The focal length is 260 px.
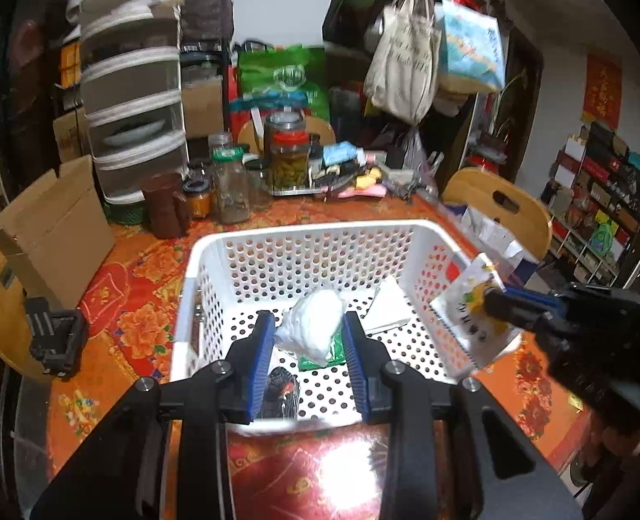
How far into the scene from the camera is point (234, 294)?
32.3 cm

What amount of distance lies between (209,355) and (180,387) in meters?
0.177

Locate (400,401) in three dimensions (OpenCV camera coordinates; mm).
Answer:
(23, 40, 63)

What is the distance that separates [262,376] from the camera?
0.087 meters

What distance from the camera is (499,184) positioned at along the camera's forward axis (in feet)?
2.115

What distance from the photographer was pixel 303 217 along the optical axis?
0.540 meters

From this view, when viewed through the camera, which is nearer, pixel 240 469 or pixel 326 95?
pixel 240 469

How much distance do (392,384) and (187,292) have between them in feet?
0.638

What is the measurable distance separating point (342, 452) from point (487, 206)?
30.87 inches

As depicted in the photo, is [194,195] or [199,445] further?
[194,195]

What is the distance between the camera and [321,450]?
21.9 centimetres

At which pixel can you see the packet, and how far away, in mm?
[470, 318], 148 mm

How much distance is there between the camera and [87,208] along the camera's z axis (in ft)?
1.031

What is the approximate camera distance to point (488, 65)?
0.519m

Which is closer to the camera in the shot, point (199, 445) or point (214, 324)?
point (199, 445)

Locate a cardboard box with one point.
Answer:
(58, 229)

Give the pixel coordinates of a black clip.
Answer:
(56, 337)

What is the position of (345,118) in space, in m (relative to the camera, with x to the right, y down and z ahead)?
(0.124, -0.640, 1.045)

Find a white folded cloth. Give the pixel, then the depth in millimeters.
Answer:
(388,307), 327 millimeters

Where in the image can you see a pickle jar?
(289, 154)

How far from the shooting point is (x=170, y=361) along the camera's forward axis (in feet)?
0.888

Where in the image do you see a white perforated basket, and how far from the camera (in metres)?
(297, 234), 0.296 metres

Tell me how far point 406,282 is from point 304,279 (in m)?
0.156
